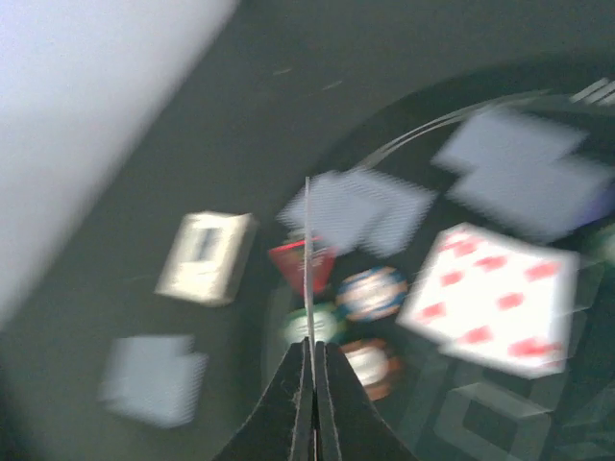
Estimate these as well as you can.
The camera depth at the small red triangle at pixel x=286, y=256 is 35.3 centimetres.
The maximum extent of the blue-white chip at pixel x=370, y=295 is roughly 6.0 centimetres.
Going straight from the blue-white chip at pixel x=370, y=295 to the small red triangle at pixel x=286, y=256 covers 9.1 centimetres.
The estimated depth of the blue-white chip at pixel x=370, y=295 from the camera is 30.0 centimetres.
